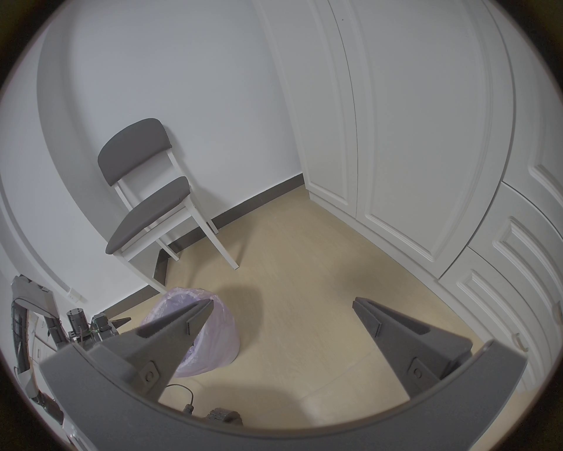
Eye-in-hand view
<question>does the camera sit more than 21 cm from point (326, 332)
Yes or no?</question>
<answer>yes</answer>
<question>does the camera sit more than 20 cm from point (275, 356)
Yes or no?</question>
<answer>yes</answer>
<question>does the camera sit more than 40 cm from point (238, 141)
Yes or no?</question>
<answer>yes</answer>
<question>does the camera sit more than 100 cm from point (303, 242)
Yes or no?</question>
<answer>no</answer>
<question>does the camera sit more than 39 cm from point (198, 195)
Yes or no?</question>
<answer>yes</answer>
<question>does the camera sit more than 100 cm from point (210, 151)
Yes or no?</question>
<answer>no</answer>
